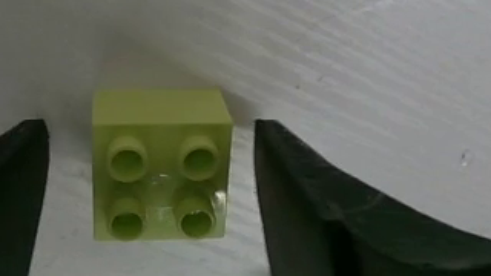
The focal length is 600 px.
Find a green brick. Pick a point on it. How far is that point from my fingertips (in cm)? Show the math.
Where the fingertips would meet: at (146, 132), depth ≈ 14.9 cm
Green brick: at (160, 138), depth ≈ 13.5 cm
Ahead = object depth - fingertip depth = 13.5 - 14.9 = -1.4 cm
Right of the fingertips ≈ 0.4 cm
Down from the fingertips ≈ 0.0 cm
Distance = sqrt(ahead^2 + right^2 + down^2) = sqrt((-1.4)^2 + 0.4^2 + 0.0^2) = 1.5 cm
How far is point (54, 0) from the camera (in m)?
0.140
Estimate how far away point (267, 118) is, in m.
0.156
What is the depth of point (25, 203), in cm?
12.9
